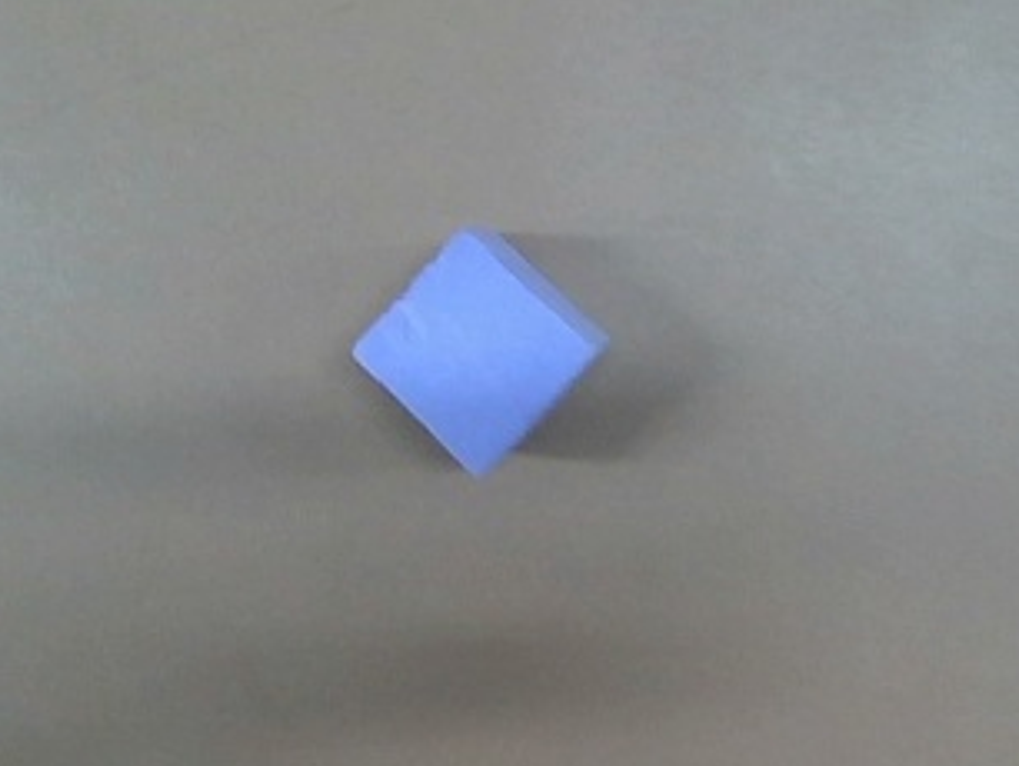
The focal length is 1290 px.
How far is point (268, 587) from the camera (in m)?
0.506
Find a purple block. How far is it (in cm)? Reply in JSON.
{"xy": [481, 344], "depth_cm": 42.2}
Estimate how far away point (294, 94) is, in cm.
46.8
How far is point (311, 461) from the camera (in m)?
0.495
